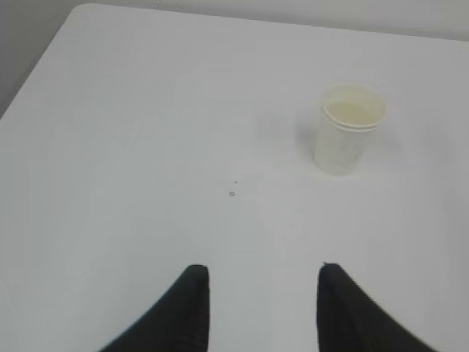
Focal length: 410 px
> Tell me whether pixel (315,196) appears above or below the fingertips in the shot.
above
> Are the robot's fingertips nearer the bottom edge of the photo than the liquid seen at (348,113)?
yes
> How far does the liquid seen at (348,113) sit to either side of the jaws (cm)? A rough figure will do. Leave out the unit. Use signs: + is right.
10
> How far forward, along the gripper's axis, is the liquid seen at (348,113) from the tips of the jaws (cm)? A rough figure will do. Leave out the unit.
37
